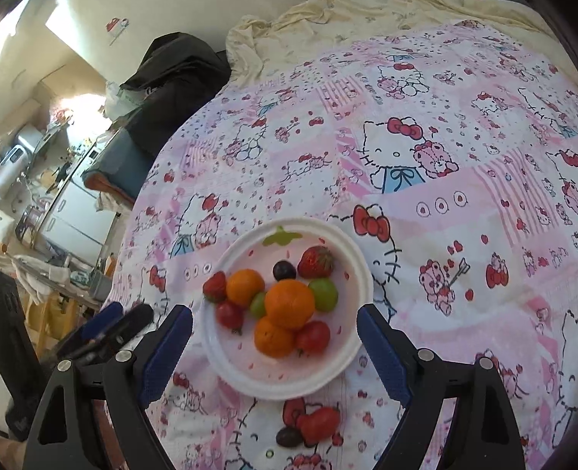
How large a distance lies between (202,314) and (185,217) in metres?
0.206

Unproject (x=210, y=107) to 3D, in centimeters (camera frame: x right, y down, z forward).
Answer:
(-22.2, -37.5, 58.7)

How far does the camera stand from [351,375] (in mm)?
178

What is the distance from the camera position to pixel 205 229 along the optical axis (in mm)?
339

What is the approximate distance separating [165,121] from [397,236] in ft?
2.625

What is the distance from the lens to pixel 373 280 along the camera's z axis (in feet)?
0.701

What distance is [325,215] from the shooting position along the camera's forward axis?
26.7 cm

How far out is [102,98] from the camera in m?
1.971

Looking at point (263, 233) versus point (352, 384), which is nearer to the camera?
point (352, 384)

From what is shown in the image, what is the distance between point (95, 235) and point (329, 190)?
2.698m

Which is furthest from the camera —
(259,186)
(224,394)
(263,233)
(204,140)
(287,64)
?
(287,64)

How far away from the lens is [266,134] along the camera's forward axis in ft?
1.388

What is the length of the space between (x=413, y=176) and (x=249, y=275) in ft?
0.698

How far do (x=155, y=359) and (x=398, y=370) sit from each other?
0.088m

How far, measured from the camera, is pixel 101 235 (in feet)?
6.548

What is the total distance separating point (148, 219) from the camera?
419 mm

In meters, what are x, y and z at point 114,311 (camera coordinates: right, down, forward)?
(-0.190, 0.083, 0.197)

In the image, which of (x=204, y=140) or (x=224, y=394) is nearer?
(x=224, y=394)

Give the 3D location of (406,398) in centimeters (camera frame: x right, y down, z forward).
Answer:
(4.0, 5.3, 5.6)

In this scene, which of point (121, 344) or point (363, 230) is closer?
point (121, 344)

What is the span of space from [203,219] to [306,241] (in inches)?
7.29

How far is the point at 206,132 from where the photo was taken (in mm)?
529

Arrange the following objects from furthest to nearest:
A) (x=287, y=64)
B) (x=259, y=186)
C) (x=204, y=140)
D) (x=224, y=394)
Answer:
(x=287, y=64) > (x=204, y=140) > (x=259, y=186) > (x=224, y=394)
